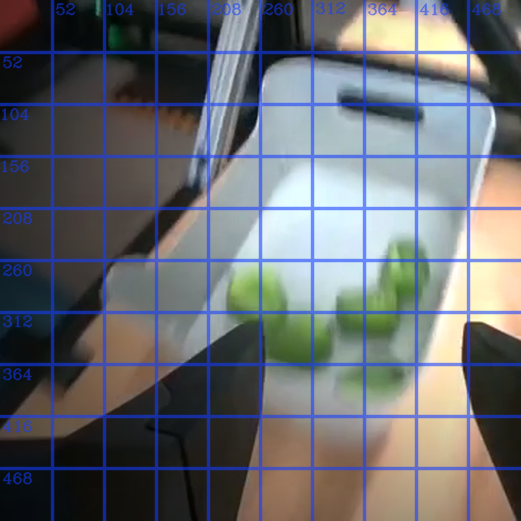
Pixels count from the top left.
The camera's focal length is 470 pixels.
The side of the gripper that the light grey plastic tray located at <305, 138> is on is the left.
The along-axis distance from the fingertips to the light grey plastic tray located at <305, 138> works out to 22 cm.
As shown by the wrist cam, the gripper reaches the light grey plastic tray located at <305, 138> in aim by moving up.
